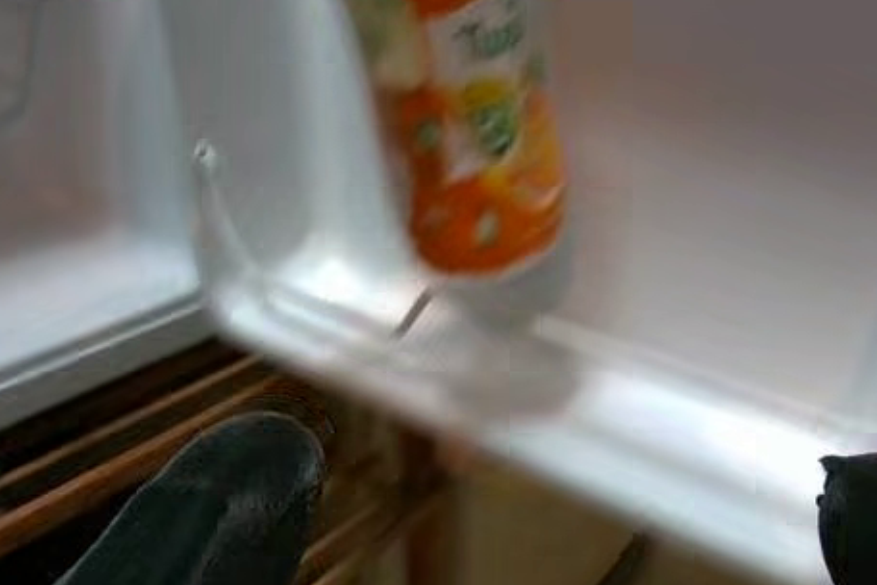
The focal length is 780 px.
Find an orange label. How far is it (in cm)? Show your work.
Position in the image: (462, 116)
Endpoints: (379, 115), (544, 90)
Size in pixels = √((544 - 379)² + (115 - 90)²) = 167 px
Real size ≈ 5.0 cm
Depth = focal length · real size / size in pixels = 780 · 5.0 / 167 = 23.4 cm
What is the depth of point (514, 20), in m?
0.212
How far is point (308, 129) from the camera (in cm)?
35.6
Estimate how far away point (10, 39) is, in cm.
46.2
